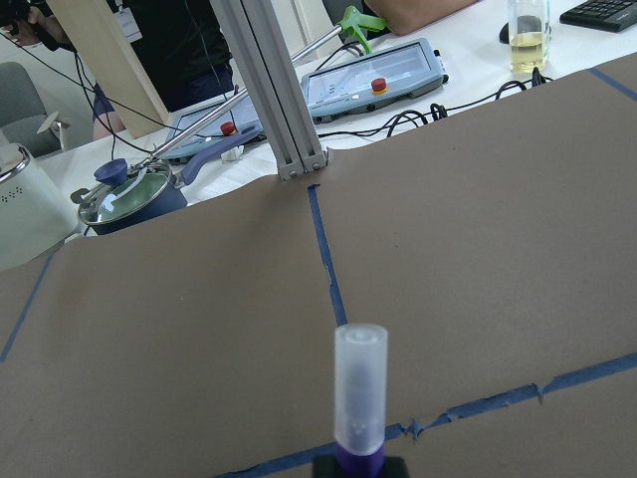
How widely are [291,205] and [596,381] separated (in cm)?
37.9

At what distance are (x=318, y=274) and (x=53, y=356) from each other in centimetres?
31.4

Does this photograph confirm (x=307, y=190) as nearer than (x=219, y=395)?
No

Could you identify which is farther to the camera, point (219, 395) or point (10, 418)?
point (10, 418)

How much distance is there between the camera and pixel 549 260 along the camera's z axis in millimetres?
408

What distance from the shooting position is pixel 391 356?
0.385 meters

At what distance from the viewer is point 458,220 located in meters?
0.478

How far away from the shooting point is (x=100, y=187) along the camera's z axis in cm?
77.2

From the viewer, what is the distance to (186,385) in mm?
427

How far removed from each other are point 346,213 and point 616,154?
29.1 cm

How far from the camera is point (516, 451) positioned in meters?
0.303

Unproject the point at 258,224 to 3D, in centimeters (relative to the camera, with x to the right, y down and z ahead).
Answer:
(-7.7, -1.6, 58.0)

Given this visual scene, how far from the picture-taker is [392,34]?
3.881 ft

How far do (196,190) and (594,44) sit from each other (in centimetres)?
79.9

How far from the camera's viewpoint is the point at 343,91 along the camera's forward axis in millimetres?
968

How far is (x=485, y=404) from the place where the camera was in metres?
0.332

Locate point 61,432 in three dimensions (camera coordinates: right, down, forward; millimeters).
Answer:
(-242, 183, 430)

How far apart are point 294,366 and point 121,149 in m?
0.949

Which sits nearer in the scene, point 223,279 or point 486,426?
point 486,426

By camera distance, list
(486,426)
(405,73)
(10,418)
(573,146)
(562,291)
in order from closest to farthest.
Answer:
(486,426), (562,291), (10,418), (573,146), (405,73)

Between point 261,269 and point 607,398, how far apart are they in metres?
0.340

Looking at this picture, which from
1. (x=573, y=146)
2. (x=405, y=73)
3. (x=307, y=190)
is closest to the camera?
(x=573, y=146)

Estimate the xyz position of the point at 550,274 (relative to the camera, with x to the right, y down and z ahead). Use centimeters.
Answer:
(19.9, 3.2, 39.6)
